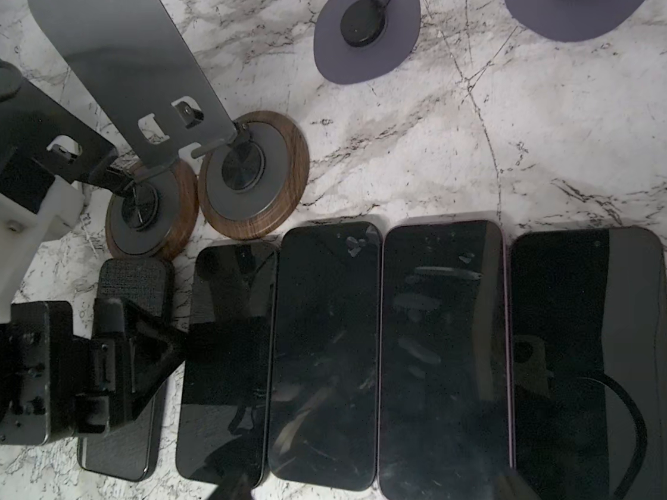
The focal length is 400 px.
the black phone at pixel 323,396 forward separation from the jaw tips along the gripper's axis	0.12m.
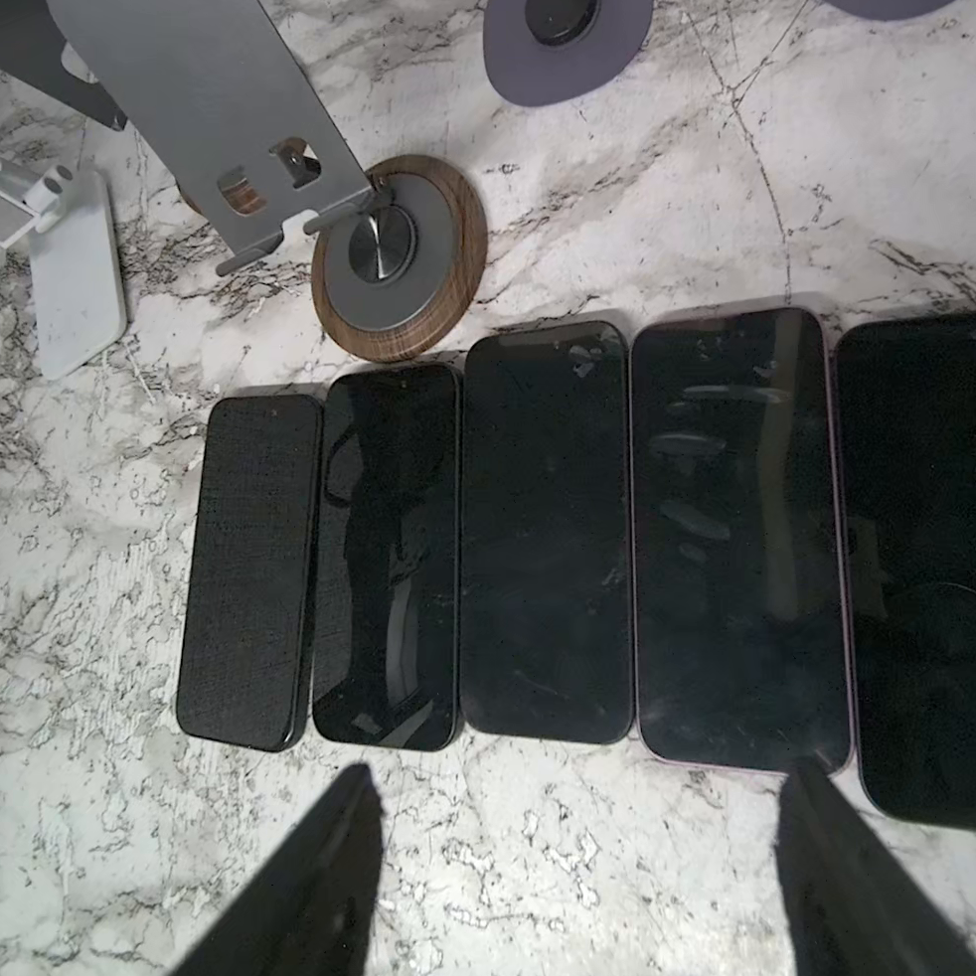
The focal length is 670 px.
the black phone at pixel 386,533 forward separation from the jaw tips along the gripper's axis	0.17m.
